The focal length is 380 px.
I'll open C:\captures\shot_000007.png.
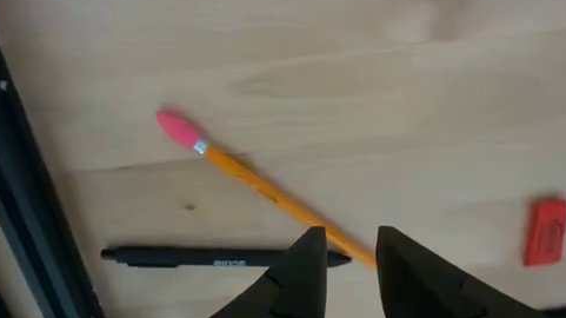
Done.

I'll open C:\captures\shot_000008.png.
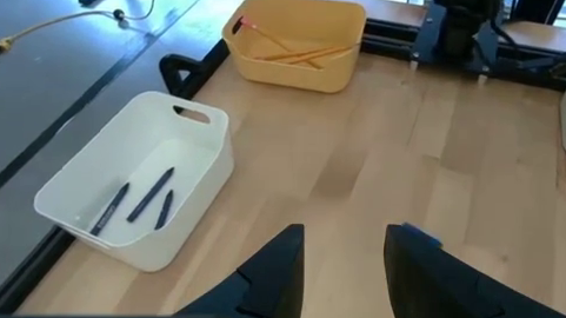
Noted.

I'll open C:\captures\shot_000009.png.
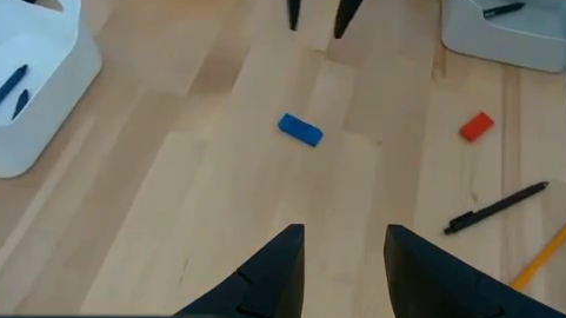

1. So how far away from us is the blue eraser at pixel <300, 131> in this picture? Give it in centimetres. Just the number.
43.5
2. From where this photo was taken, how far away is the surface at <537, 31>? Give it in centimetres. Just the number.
53.4
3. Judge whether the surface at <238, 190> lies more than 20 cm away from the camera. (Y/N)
Y
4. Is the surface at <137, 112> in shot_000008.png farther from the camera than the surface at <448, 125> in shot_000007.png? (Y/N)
Y
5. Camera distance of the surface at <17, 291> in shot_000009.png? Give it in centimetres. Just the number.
34.8
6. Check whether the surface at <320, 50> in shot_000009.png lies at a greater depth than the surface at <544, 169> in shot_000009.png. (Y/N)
Y
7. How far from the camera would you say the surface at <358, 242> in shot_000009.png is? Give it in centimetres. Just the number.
37.7
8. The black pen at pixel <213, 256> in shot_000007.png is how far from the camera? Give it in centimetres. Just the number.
22.5
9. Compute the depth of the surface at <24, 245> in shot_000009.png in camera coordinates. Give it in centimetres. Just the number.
36.9
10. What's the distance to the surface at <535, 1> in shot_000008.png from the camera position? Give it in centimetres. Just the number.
83.8
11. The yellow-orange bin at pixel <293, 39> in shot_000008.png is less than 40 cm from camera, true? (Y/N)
N
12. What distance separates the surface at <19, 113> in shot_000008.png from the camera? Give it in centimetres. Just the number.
194.4
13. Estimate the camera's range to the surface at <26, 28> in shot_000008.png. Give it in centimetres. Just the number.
243.0
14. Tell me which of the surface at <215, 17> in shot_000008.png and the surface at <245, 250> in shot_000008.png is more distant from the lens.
surface at <215, 17> in shot_000008.png
